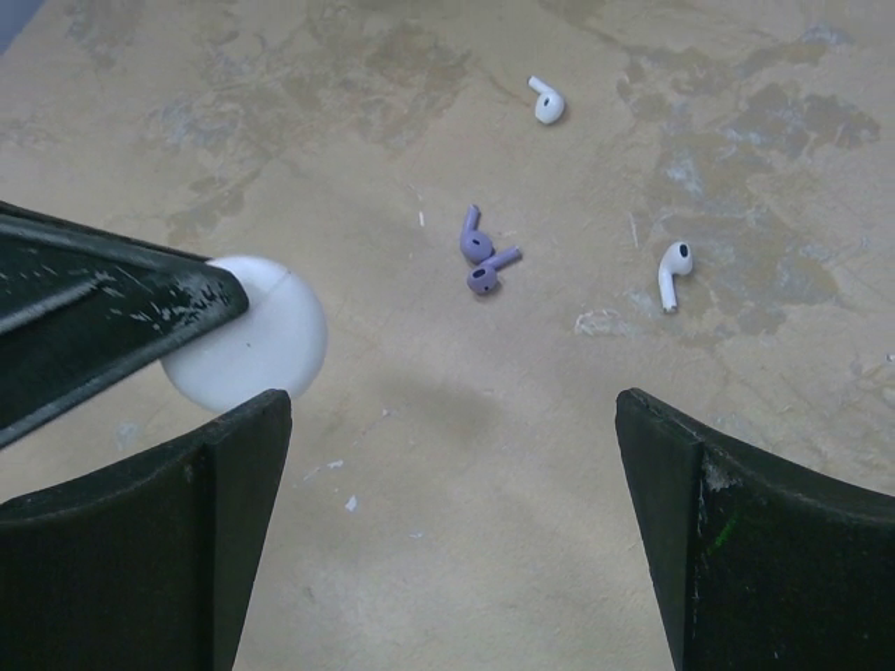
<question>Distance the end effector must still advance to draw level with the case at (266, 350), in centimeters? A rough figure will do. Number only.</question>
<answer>2</answer>
